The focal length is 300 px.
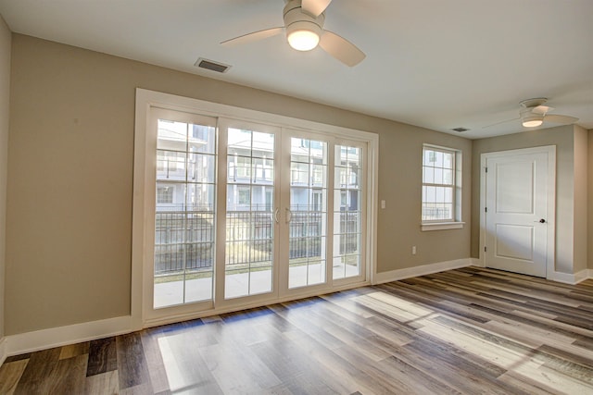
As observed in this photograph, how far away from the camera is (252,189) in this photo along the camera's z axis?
11.3 ft

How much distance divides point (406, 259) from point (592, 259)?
316 centimetres

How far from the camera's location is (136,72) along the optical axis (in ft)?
9.19

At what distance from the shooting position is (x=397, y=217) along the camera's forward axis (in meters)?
4.75

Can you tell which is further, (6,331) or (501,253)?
(501,253)

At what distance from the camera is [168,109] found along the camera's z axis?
298 centimetres

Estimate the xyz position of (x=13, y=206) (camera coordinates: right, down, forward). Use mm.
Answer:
(-2169, 71, 2332)

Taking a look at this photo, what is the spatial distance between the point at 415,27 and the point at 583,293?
4.45m

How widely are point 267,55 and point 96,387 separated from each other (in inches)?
109

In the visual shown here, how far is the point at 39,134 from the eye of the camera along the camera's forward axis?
242cm

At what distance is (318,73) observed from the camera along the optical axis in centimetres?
301

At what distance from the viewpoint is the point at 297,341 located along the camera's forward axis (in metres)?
2.60

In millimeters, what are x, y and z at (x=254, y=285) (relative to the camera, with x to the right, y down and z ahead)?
(-482, 1006, 3479)

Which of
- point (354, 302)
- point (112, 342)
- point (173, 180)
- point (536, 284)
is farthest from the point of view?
point (536, 284)

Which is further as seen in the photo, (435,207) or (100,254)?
(435,207)

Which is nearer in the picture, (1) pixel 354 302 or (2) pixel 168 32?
(2) pixel 168 32

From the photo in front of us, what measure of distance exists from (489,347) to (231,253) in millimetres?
2538

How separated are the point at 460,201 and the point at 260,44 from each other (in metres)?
4.90

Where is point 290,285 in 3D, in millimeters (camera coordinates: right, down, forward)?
(-74, 1080, 3732)

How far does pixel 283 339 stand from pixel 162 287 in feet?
4.26

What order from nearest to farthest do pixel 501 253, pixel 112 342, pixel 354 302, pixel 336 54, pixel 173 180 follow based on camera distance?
pixel 336 54, pixel 112 342, pixel 173 180, pixel 354 302, pixel 501 253

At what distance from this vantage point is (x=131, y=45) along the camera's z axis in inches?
99.6

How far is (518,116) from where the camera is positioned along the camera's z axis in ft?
14.1
